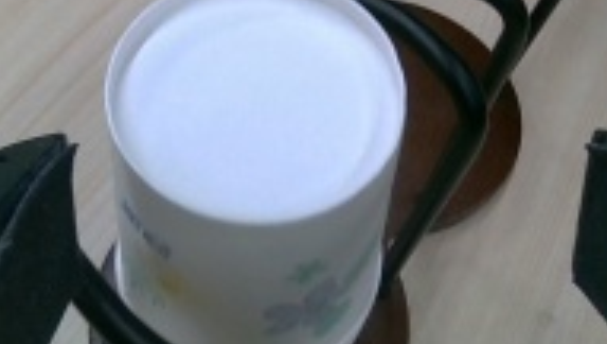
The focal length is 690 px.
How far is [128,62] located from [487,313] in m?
0.176

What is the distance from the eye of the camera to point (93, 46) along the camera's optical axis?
291 mm

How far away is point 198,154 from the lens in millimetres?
121

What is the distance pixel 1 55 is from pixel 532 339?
0.779 feet

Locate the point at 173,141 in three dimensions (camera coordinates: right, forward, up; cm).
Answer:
(-2.3, 12.1, 0.5)

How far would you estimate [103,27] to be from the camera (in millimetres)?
296

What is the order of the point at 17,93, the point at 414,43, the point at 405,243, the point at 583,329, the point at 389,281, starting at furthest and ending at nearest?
the point at 17,93 > the point at 583,329 > the point at 389,281 > the point at 405,243 > the point at 414,43

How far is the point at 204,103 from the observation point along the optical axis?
12.7 centimetres

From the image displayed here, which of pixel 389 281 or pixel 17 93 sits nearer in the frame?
pixel 389 281

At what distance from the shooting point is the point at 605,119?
0.983ft

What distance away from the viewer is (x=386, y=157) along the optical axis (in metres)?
0.124

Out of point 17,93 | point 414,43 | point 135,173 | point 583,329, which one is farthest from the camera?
point 17,93

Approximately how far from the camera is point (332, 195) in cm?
11.9

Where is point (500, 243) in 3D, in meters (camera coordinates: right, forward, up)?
(0.074, 0.268, -0.027)

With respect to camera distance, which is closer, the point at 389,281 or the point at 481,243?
the point at 389,281

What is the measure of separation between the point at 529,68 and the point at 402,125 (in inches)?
8.00

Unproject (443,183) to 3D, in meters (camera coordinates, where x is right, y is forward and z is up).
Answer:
(0.034, 0.170, -0.002)

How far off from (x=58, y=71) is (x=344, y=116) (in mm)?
194

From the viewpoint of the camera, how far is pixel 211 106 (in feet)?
0.415

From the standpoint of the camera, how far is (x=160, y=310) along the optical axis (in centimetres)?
14.8

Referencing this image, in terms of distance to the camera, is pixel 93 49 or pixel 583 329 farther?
pixel 93 49
